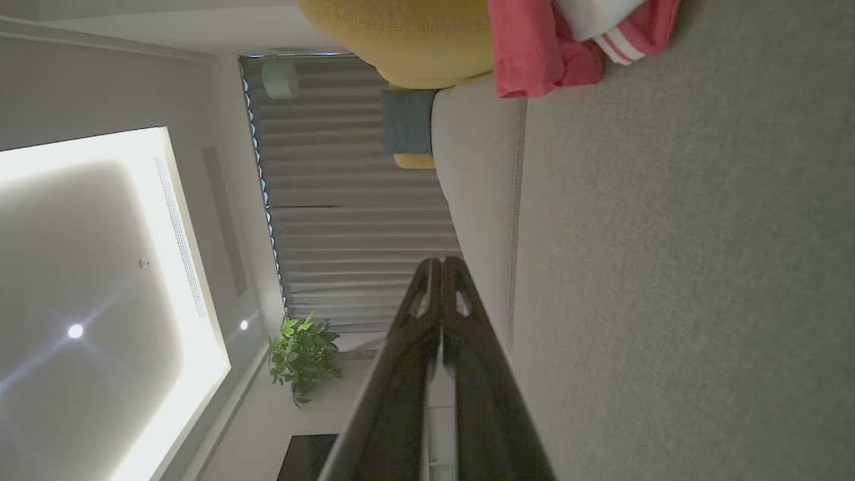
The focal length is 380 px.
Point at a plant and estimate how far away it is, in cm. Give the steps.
Pixel: (304, 366)
Edges: (273, 379), (330, 332)
Size in the image = √((330 - 273)² + (379 - 332)²) = 74 px
True size ≈ 66.4 cm
Depth = focal length · true size / size in the image = 380 · 66.4 / 74 = 341.0 cm
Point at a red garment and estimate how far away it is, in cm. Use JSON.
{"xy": [541, 61], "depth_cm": 17.6}
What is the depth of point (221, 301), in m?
3.575
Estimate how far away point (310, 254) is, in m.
4.088
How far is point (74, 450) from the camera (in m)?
2.120
